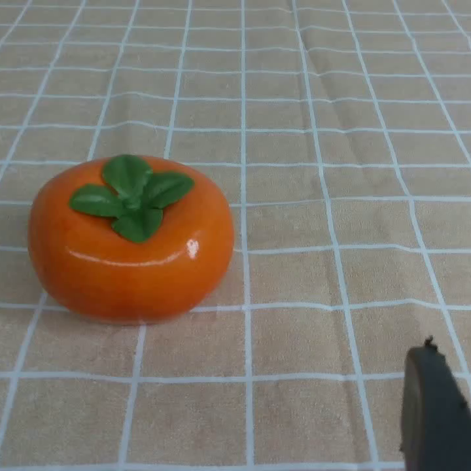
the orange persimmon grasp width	8.7 cm
